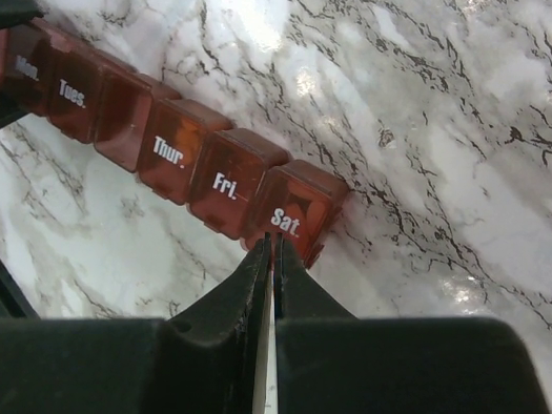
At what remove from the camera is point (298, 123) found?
16.6 centimetres

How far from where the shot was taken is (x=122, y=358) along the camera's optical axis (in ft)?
0.109

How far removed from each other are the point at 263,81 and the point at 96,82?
0.071 m

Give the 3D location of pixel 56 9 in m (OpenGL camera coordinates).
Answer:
(-0.110, 0.099, -0.206)

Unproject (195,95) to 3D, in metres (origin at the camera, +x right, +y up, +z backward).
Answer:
(-0.036, 0.050, -0.184)

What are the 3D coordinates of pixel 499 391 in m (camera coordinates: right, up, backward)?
(0.017, -0.014, -0.031)

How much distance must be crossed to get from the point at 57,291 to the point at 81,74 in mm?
165

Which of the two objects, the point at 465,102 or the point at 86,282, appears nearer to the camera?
the point at 465,102

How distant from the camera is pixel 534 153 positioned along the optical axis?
0.131 metres

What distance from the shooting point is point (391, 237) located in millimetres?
162

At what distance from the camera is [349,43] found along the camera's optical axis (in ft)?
0.483

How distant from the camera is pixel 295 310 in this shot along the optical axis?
3.31 inches

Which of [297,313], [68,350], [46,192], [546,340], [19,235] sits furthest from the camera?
[19,235]

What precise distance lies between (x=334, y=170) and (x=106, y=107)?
10.1 cm

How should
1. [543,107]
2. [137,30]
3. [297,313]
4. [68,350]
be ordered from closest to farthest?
[68,350]
[297,313]
[543,107]
[137,30]

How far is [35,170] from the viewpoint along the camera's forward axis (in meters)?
0.252

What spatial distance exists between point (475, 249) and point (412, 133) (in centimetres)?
4.8

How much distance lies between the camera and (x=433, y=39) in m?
0.134

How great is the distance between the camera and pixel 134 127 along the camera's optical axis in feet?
0.572

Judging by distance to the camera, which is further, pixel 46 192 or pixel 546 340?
pixel 46 192

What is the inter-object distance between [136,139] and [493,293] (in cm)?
15.5

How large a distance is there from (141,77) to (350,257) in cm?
11.7
